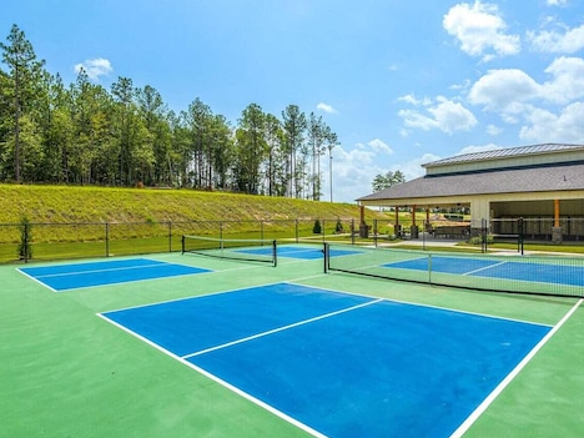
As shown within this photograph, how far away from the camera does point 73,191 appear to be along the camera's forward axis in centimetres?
3778

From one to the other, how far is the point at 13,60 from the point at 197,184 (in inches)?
1472

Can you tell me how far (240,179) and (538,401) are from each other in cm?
7521

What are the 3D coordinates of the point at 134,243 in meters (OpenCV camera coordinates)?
(-11.62, 1.82, 28.15)

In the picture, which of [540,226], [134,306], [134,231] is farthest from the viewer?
[134,231]

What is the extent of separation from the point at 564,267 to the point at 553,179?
43.5 ft

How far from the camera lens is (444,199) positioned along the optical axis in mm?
28199

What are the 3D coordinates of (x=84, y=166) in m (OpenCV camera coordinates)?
(-30.31, -7.68, 55.73)

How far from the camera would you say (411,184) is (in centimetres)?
3425

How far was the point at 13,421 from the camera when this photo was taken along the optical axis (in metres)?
4.03

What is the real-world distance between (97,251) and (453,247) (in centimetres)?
2195

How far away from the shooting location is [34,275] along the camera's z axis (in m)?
14.7

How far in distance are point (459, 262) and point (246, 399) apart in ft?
47.8

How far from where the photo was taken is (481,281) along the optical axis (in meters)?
11.9

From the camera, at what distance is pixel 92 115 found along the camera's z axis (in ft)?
189

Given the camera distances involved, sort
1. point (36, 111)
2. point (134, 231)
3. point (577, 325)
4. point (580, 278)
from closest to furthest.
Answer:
1. point (577, 325)
2. point (580, 278)
3. point (134, 231)
4. point (36, 111)

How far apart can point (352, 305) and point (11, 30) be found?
158ft

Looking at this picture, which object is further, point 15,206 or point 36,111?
point 36,111

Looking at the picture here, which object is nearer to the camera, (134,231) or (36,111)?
(134,231)

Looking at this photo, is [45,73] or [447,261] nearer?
[447,261]

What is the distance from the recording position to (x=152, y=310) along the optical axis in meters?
8.89

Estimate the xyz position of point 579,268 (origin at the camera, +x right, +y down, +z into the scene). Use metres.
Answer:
(11.32, 1.95, 14.94)

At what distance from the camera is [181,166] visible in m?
74.5
